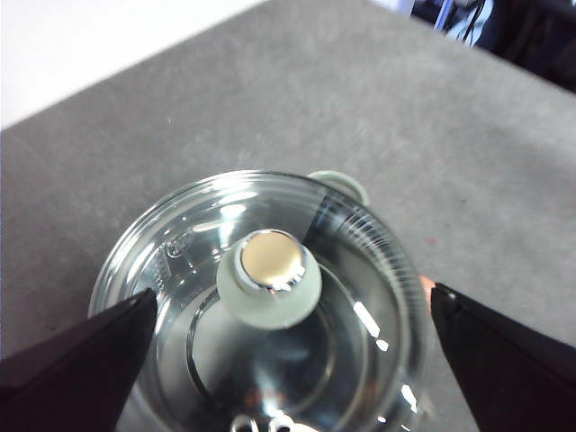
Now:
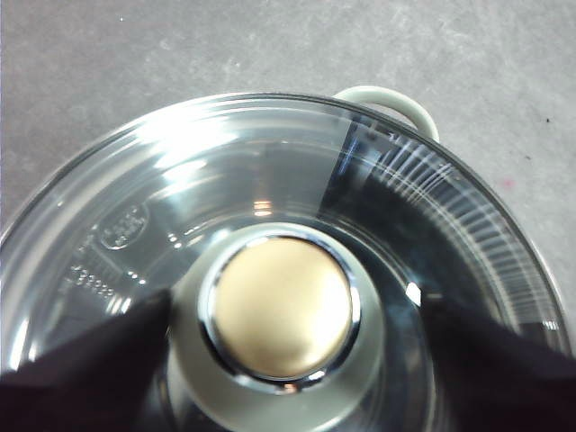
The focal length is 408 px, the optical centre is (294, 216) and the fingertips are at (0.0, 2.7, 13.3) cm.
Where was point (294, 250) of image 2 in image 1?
[279, 240]
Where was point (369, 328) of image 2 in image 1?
[311, 279]
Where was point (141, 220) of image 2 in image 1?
[188, 241]
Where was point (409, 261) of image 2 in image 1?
[354, 283]
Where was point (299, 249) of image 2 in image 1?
[283, 238]
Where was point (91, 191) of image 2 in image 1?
[172, 215]
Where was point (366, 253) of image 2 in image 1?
[330, 277]
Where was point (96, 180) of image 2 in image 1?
[176, 209]
